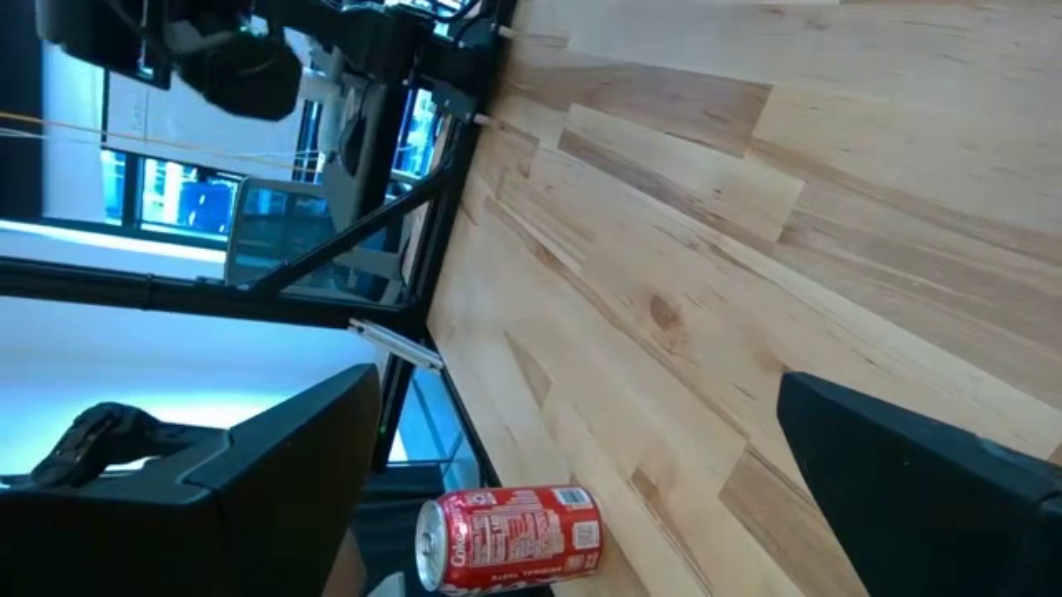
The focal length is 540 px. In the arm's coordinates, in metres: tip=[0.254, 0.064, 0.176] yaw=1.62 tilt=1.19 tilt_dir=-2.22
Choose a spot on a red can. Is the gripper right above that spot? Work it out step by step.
Red can: pixel (506, 539)
Where the gripper would land: (1029, 418)
Offset right in the image ~ -0.252 m
Offset up in the image ~ -0.066 m
Image right, in the arm's axes = (cos(yaw), sin(yaw)) = (cos(1.62), sin(1.62)) = (-0.049, 0.999)
Image up, in the arm's axes = (-sin(yaw), cos(yaw)) = (-0.999, -0.049)
Move = offset right * image right + offset up * image up = -0.252 * (-0.049, 0.999) + (-0.066) * (-0.999, -0.049) = (0.078, -0.249) m
New position = tip + move = (0.254, 0.064) + (0.078, -0.249) = (0.332, -0.185) m
Length of the move = sqrt(0.078**2 + (-0.249)**2) = 0.261 m
Lined up (within 0.02 m)? 0.261 >= 0.02, so no
